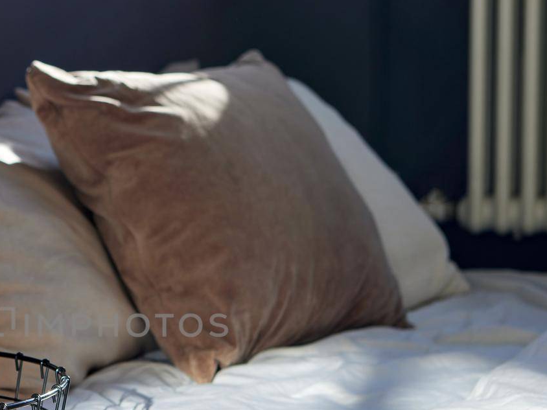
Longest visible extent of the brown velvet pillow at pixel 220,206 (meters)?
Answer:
0.51m
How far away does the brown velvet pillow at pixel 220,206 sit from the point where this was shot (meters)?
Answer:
1.71m
